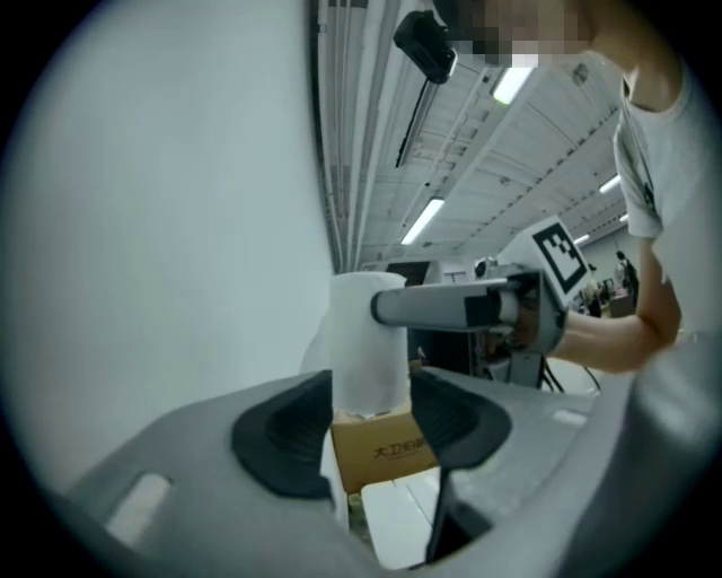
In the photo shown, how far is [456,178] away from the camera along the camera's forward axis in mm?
1668

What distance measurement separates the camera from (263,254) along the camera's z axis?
13.06 inches

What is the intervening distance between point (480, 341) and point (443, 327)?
71 mm

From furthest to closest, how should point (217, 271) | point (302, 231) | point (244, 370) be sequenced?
point (302, 231) → point (244, 370) → point (217, 271)

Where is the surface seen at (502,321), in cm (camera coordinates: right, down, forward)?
(9.3, 2.3, 9.6)

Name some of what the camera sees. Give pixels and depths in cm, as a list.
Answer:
- roll [363,333]: 11.9 cm

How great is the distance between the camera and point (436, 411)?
0.066 meters

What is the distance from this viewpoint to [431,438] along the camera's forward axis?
6.7cm

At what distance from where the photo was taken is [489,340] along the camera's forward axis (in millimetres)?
130

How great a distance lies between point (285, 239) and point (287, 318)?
0.236 meters

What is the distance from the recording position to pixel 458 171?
159.8cm

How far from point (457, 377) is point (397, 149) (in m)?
2.014

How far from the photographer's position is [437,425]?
0.064 m

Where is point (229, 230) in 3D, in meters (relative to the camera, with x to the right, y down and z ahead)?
(-0.206, -0.087, 0.212)

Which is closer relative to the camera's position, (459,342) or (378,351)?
(378,351)

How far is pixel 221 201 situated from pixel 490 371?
36.9 centimetres

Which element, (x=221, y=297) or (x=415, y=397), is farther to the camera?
(x=221, y=297)

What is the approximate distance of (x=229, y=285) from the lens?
0.216 m
